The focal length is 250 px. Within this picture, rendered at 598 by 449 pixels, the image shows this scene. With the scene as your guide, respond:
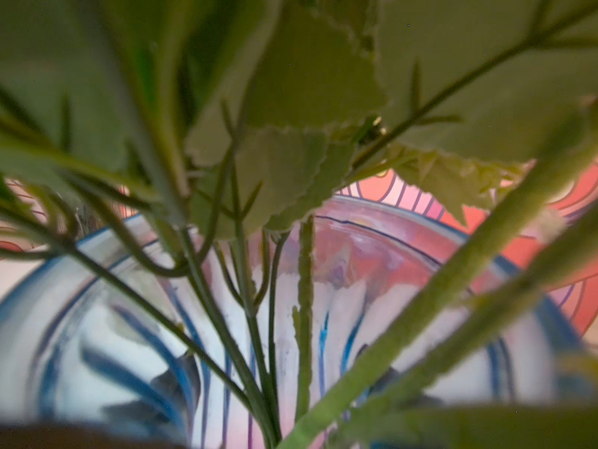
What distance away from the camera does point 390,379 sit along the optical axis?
0.289ft

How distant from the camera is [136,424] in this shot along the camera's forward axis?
0.572 feet

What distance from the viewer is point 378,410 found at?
77 millimetres

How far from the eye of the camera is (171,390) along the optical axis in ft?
0.730

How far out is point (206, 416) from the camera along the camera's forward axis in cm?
25.5

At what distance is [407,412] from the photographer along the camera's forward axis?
0.069 m

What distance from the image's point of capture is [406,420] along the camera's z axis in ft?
0.223

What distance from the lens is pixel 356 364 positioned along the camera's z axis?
90 mm
